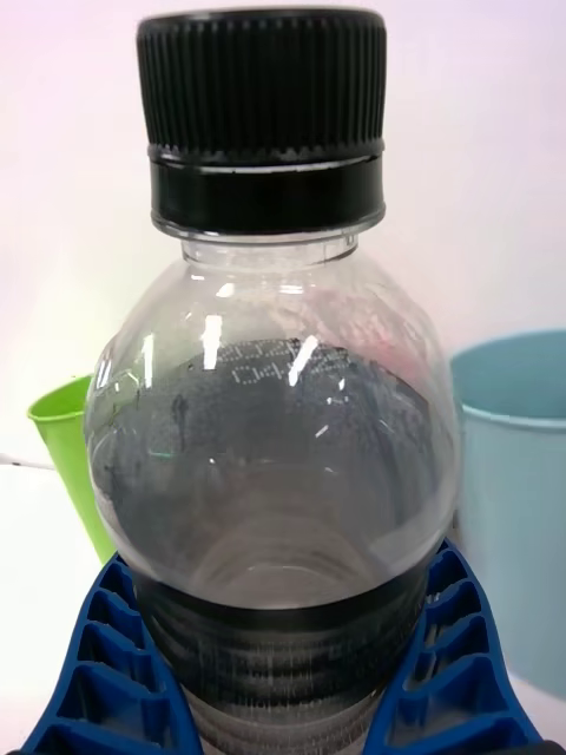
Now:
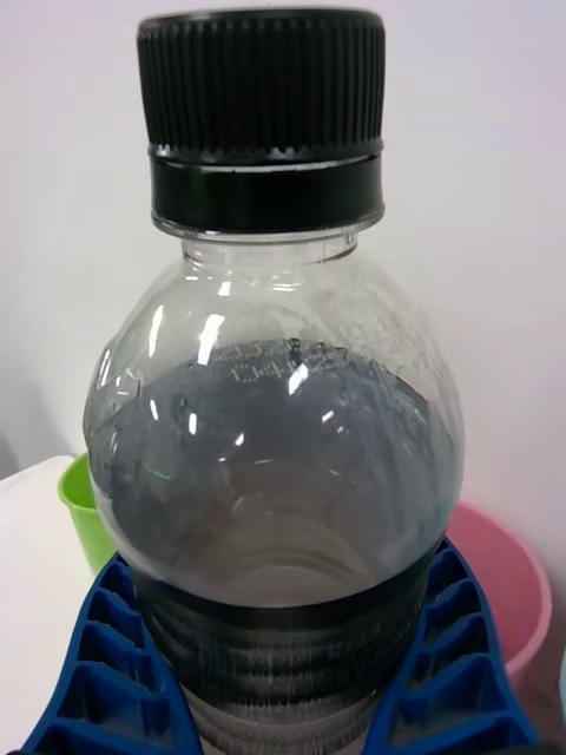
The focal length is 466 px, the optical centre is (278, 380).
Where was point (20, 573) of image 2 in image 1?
out of view
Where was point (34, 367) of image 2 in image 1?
out of view
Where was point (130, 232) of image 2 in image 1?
[55, 204]
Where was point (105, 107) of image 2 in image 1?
[19, 93]
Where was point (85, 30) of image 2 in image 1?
out of view
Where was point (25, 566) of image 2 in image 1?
out of view
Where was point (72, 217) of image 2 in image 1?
out of view
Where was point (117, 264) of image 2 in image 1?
[44, 238]
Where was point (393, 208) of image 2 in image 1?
hidden
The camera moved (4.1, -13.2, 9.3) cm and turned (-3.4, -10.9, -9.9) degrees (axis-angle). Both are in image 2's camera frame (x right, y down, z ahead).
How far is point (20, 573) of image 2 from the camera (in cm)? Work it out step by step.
Match in image 1: out of view, so can't triangulate
Depth by eye ≈ 66.4 cm
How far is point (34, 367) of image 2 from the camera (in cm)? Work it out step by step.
Match in image 1: out of view, so can't triangulate
Depth by eye ≈ 91.2 cm
